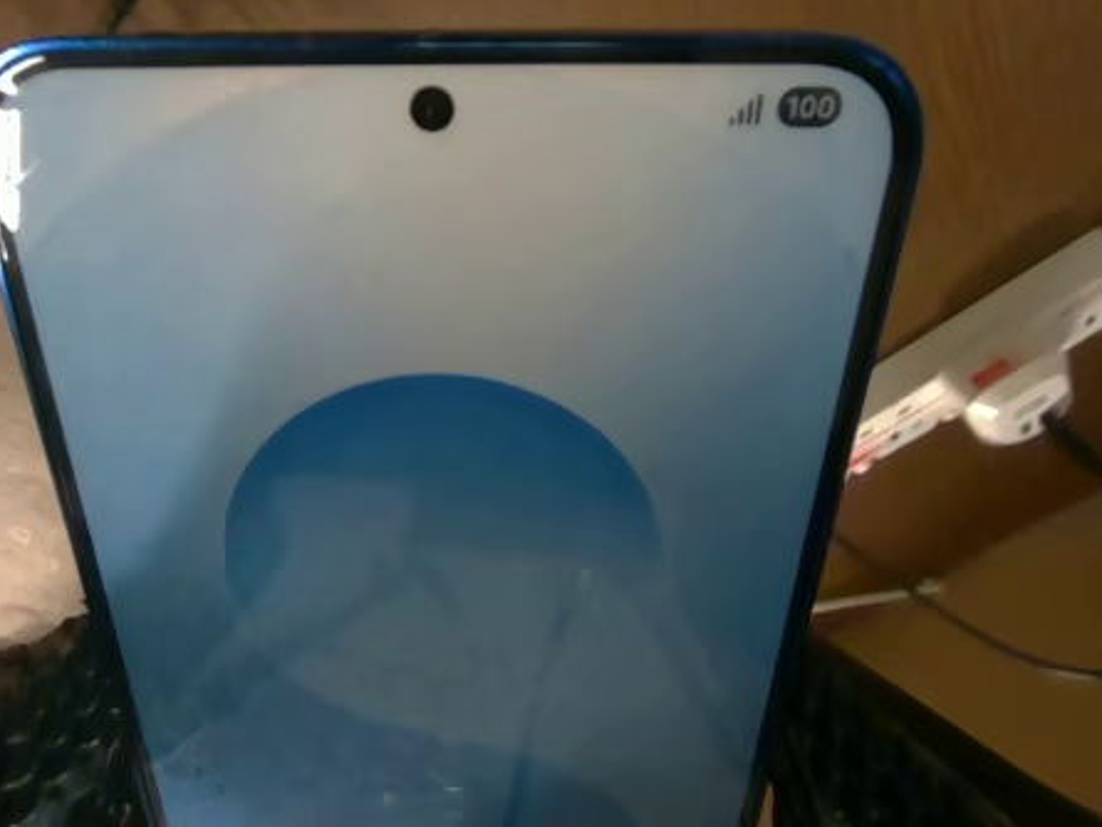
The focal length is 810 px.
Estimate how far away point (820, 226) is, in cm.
6.4
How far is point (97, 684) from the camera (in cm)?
8.9
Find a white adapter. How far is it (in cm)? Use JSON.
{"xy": [984, 370], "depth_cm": 39.0}
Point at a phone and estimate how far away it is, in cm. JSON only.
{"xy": [444, 285], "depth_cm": 6.8}
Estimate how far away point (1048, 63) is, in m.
0.307
